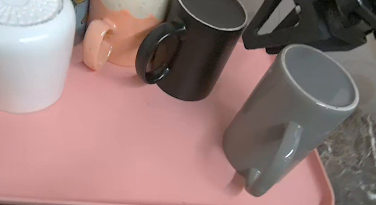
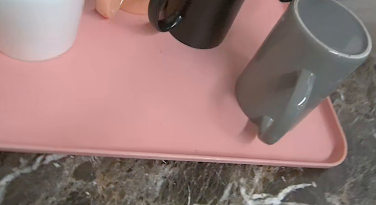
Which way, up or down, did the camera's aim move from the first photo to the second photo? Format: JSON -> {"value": "down"}
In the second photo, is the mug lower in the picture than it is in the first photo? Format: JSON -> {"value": "no"}
